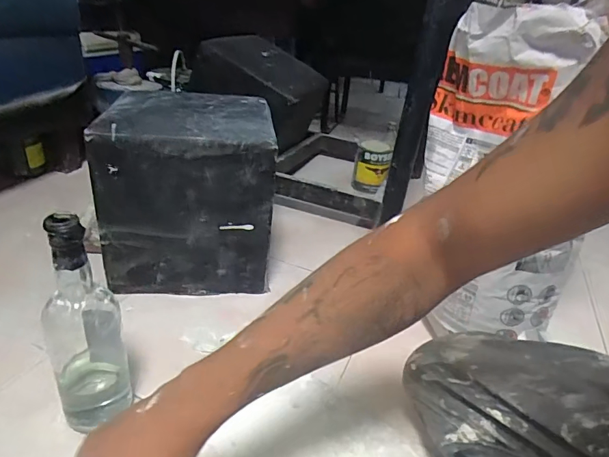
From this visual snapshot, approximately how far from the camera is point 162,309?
722 mm

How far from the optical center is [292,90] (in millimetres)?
1089

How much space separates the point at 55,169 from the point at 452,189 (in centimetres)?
119.4

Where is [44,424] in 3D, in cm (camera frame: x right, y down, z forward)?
(-32.7, 24.6, 52.9)

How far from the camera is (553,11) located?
0.487m

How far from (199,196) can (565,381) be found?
538 millimetres

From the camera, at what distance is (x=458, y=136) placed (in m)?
0.635

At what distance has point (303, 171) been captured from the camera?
57.53 inches

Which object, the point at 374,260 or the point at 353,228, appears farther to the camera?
the point at 353,228

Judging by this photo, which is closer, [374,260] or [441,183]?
[374,260]

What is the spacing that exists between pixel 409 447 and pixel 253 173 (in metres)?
0.444

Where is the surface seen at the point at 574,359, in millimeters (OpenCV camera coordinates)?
(295, 143, 458)

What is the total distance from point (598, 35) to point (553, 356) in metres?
0.367

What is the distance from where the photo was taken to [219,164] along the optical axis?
648 mm

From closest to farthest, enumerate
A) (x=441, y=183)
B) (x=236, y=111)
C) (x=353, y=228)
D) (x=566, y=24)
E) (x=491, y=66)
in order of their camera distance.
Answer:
1. (x=566, y=24)
2. (x=491, y=66)
3. (x=441, y=183)
4. (x=236, y=111)
5. (x=353, y=228)

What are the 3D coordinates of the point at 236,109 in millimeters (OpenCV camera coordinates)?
(-124, -218, 767)

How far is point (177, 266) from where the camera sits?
0.734m

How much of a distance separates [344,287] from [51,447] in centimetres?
43.4

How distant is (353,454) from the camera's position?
52.1 centimetres

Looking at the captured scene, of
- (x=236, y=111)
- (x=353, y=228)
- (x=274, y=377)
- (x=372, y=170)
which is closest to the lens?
(x=274, y=377)

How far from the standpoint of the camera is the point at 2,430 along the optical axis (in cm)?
52.2

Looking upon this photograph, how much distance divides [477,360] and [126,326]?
1.702 feet
